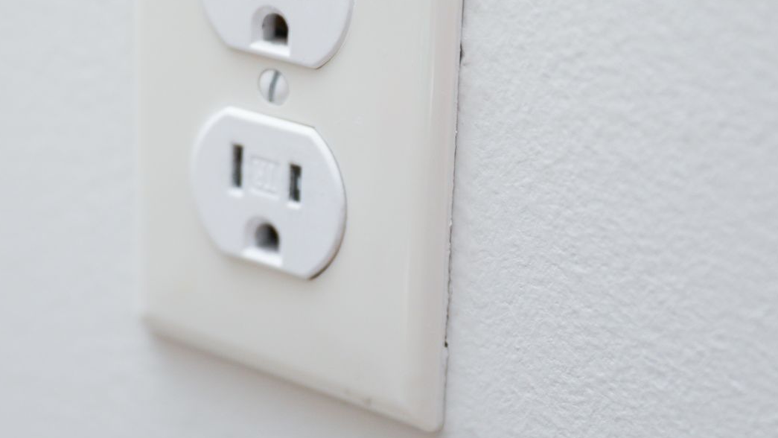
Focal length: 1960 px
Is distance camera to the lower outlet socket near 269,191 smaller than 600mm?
yep
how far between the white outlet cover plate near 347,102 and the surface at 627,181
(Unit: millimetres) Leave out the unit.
51
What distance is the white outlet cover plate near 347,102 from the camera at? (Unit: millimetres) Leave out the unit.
340
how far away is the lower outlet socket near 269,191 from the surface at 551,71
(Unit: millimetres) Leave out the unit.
58
